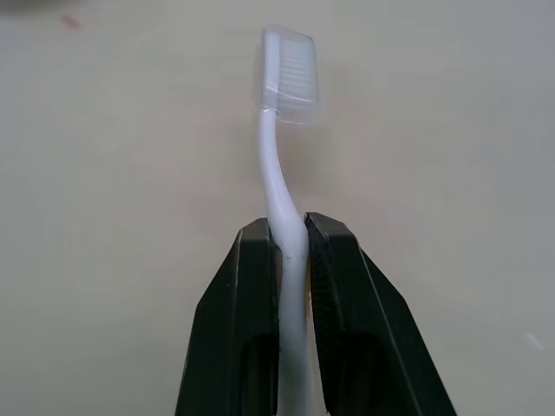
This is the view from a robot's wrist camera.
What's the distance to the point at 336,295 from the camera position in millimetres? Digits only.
62

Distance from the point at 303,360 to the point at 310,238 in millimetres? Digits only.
27

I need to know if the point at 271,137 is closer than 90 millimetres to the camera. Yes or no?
No.

